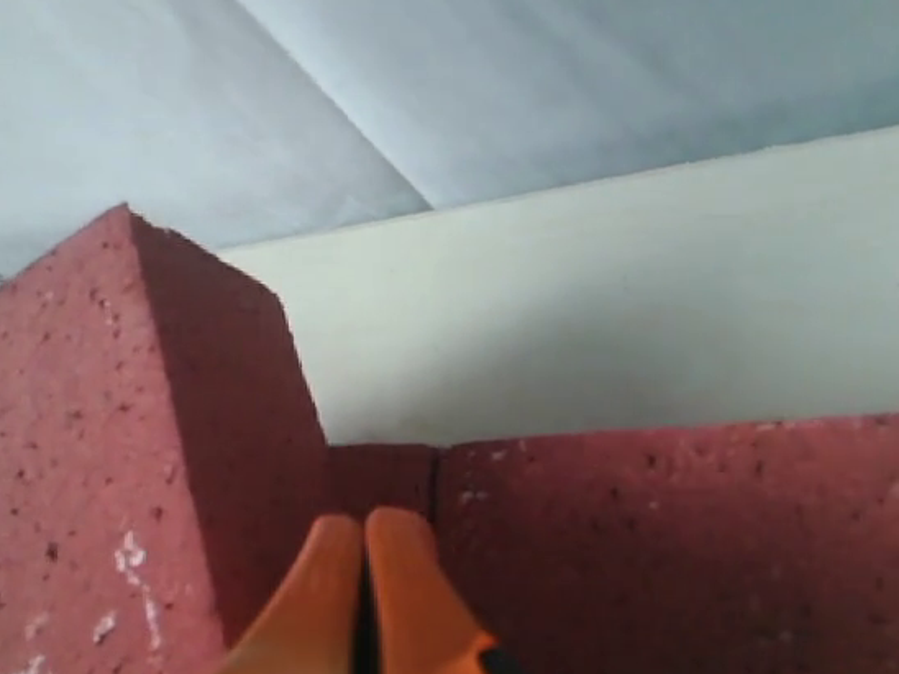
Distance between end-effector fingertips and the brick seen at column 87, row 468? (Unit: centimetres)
That's about 4.8 cm.
